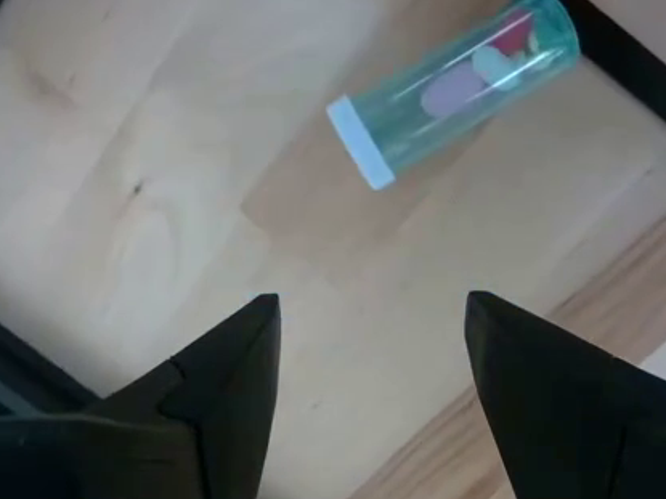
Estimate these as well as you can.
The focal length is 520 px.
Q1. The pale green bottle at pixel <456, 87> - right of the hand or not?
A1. Yep.

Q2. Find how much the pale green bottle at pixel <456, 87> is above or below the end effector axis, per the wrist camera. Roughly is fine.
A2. 4cm up.

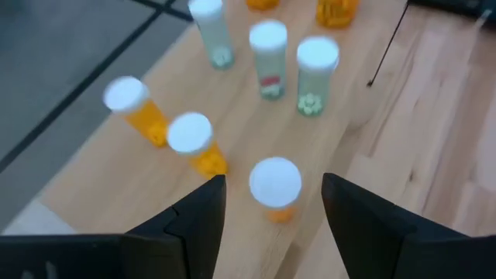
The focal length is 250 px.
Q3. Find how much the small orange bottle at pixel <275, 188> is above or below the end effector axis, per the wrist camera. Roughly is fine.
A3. 1cm down.

